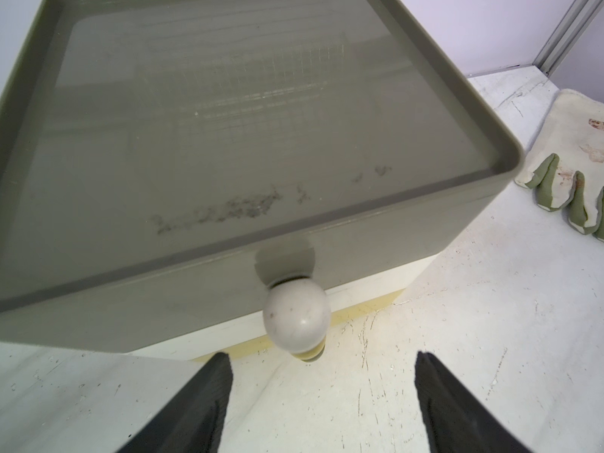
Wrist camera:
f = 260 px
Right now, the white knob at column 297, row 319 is 1.9 cm from the gripper tips.
